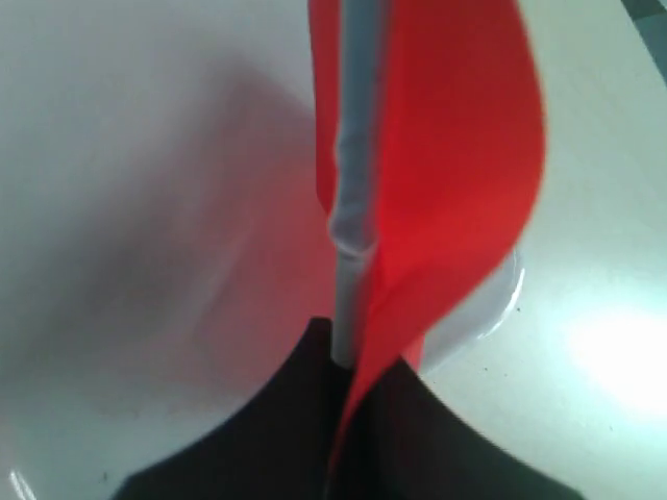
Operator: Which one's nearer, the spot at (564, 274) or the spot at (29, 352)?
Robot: Closer: the spot at (29, 352)
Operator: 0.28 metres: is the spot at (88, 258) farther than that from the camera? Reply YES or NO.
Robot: NO
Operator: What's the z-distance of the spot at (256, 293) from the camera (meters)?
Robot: I'd say 0.166 metres.
